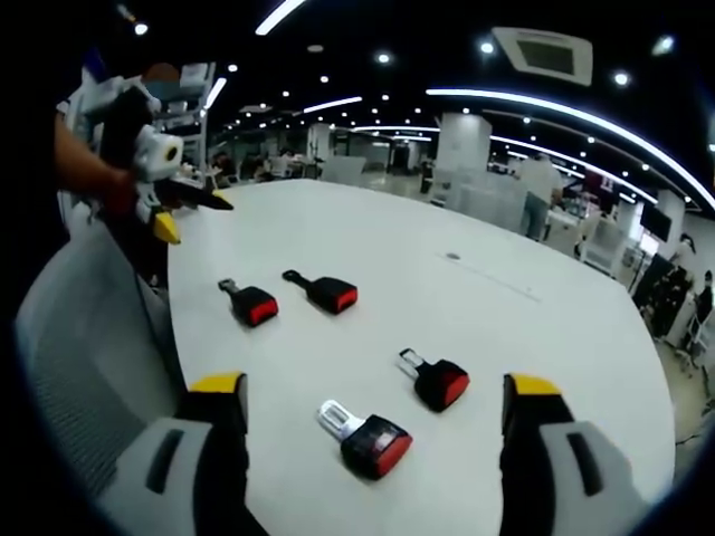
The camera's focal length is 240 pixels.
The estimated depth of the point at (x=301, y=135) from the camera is 5.696 metres.
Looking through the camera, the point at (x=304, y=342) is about 0.282 metres away.
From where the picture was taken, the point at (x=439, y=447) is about 0.169 metres away.
